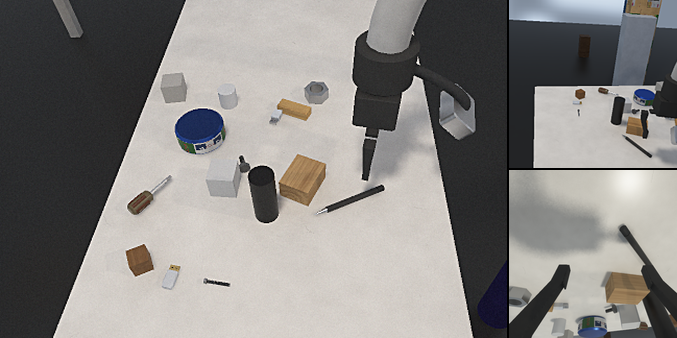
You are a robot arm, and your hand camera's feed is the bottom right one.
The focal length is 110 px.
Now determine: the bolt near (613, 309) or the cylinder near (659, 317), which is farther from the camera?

The bolt is more distant.

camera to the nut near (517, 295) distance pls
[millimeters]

It's roughly 211 mm from the lens.

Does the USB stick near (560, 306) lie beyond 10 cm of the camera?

yes

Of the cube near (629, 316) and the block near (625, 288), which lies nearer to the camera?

The block is closer.

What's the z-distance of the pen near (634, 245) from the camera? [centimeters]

The depth is 14.6 cm.

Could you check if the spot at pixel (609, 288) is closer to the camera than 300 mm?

yes

